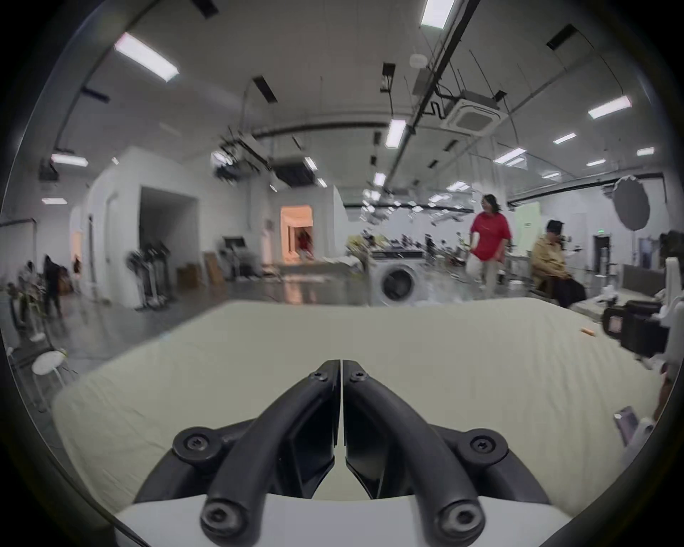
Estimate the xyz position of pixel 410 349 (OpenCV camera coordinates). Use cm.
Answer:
(21.0, 23.5, 57.8)

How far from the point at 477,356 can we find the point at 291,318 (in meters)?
0.746

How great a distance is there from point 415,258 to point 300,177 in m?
5.372

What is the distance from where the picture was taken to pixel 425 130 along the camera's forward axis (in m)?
5.863

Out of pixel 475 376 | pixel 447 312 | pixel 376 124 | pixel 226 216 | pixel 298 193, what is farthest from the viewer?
pixel 298 193

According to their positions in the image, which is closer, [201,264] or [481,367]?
[481,367]

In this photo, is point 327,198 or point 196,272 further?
point 327,198

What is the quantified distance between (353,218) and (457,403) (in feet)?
26.261

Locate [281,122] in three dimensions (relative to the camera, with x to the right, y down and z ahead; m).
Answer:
(-2.011, -5.009, 5.244)

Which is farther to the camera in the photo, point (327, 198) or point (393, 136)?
point (327, 198)

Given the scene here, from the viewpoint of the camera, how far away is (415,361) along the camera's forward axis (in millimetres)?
504

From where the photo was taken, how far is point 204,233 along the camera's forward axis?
4.610m

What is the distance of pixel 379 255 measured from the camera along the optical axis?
6.852 ft

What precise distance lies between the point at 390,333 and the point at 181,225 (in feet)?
20.066

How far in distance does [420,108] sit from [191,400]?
481.1 centimetres

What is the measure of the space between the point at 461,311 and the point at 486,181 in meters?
7.498

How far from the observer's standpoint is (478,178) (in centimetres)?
566.0

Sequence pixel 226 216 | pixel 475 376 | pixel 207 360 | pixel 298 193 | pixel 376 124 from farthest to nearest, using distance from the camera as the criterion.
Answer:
pixel 298 193
pixel 226 216
pixel 376 124
pixel 207 360
pixel 475 376

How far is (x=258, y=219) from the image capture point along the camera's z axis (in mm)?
6280

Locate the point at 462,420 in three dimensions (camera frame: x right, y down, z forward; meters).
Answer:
(0.229, 0.279, 0.271)

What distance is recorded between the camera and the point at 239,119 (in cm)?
472.2

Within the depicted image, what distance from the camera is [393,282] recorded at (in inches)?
87.58

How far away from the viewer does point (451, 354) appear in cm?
51.7
